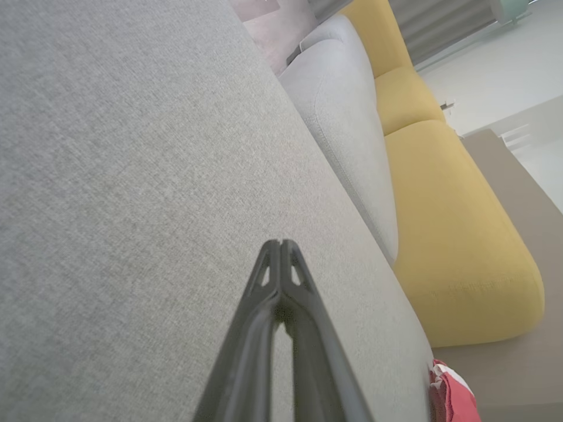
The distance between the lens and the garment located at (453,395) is 0.435 metres.
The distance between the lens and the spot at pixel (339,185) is 0.461 metres.
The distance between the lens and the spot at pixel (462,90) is 2.279 metres.
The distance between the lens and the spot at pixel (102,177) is 0.138 metres.
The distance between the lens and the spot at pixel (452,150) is 1.287 metres.
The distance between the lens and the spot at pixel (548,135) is 1.701 metres.
